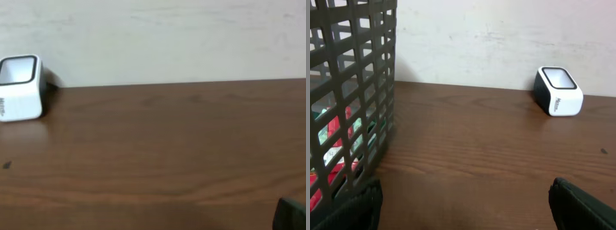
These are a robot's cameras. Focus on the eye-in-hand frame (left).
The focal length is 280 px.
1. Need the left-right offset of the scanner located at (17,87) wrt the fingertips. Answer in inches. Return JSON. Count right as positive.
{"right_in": -7.6}
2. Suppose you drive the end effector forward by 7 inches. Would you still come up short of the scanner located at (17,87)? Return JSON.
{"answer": true}
